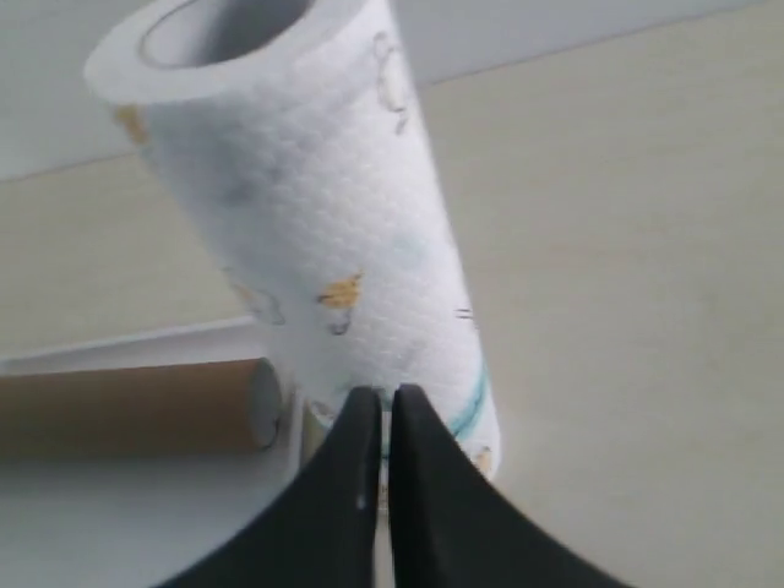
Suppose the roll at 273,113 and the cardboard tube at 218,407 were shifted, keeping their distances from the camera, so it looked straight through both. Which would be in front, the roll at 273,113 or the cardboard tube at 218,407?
The roll

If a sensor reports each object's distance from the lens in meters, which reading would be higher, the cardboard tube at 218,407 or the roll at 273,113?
The cardboard tube

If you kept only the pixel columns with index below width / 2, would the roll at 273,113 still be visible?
Yes

